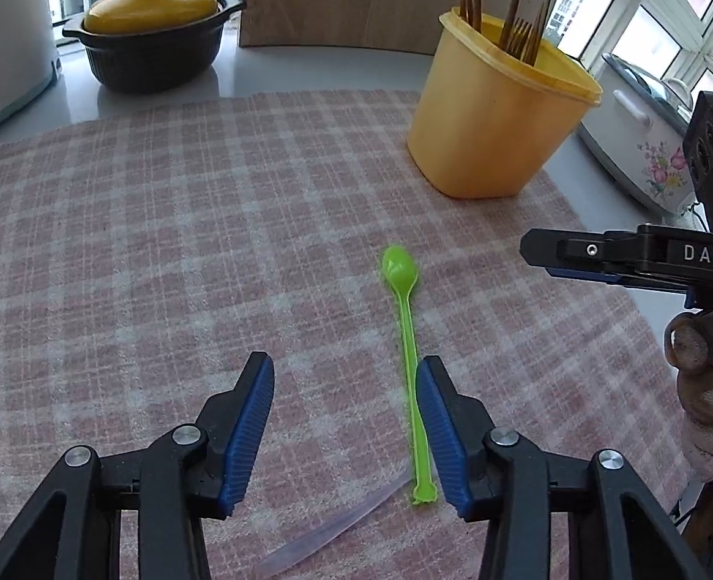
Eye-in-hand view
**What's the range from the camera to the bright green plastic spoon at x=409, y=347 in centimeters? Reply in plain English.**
The depth of the bright green plastic spoon at x=409, y=347 is 23.2 cm.

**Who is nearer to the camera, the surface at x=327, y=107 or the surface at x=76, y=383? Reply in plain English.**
Measured from the camera, the closer of the surface at x=327, y=107 and the surface at x=76, y=383 is the surface at x=76, y=383.

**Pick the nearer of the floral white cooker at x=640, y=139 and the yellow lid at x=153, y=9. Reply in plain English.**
Between the floral white cooker at x=640, y=139 and the yellow lid at x=153, y=9, the one more in the foreground is the yellow lid.

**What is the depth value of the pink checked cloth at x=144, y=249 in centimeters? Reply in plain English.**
The pink checked cloth at x=144, y=249 lies at roughly 22.0 cm from the camera.

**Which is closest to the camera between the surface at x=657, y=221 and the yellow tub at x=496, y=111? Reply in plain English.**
Measured from the camera, the closer of the surface at x=657, y=221 and the yellow tub at x=496, y=111 is the yellow tub at x=496, y=111.

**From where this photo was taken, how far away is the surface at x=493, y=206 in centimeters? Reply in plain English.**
The distance between the lens and the surface at x=493, y=206 is 33.3 cm.

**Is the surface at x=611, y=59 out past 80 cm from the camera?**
nope

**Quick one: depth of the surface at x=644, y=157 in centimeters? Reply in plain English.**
The z-distance from the camera to the surface at x=644, y=157 is 38.7 cm.

